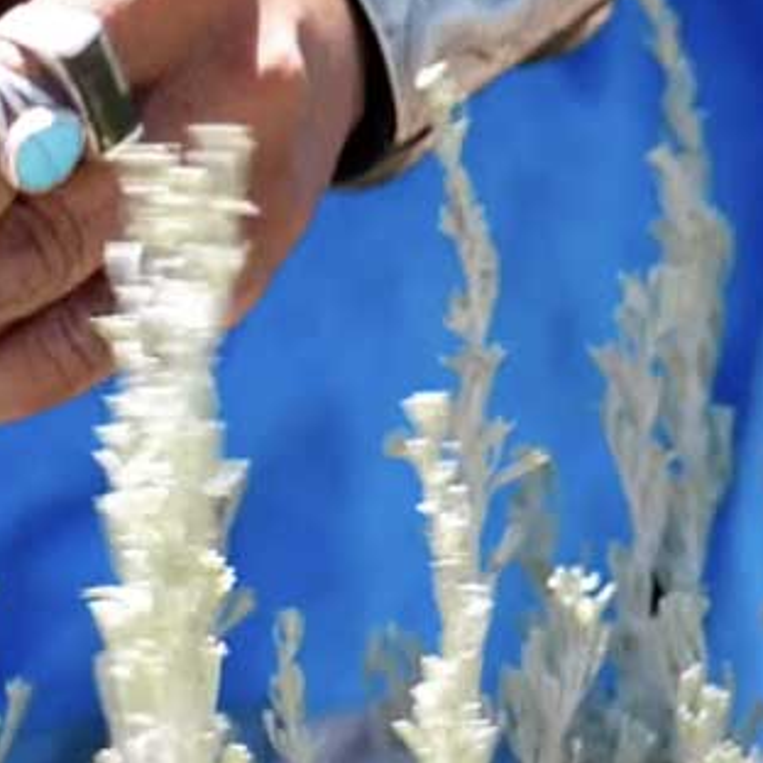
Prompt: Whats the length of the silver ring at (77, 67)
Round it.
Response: That's around 1 inch.

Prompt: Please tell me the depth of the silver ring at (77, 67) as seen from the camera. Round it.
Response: Estimated at 30 inches.

